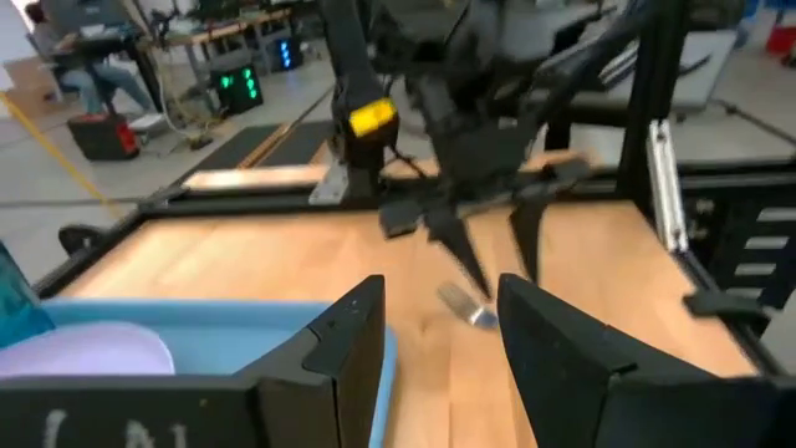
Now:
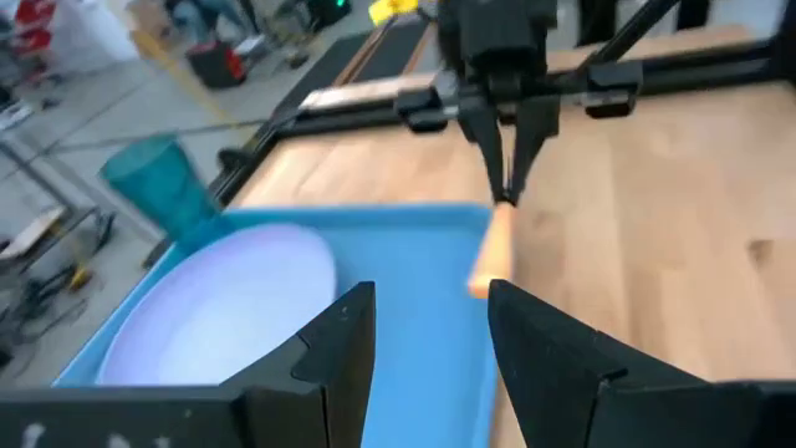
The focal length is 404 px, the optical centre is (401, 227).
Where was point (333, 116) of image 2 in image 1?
[216, 199]
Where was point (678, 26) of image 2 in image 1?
[545, 147]
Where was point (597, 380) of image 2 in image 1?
on the gripper
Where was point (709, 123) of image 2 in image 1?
[579, 232]
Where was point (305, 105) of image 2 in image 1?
[187, 185]
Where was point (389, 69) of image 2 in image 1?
[294, 158]
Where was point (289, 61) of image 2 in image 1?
[190, 142]
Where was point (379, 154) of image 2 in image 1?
[262, 243]
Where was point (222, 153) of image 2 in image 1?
[65, 230]
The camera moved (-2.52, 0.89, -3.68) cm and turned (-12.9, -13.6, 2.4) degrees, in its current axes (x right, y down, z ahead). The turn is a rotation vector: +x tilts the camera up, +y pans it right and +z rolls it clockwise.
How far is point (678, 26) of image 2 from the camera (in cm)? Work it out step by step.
In image 1: (545, 147)
Lens distortion: small
Corrected for the turn = (545, 147) rotated by (12.9, 13.6, -2.4) degrees = (678, 18)
Shift in y = 18 - 26 = -8 px, too small to triangulate
Estimated depth ~ 63.3 cm
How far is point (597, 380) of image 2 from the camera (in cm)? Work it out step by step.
In image 1: it moves with the camera, so can't triangulate
Estimated depth ~ 5.7 cm
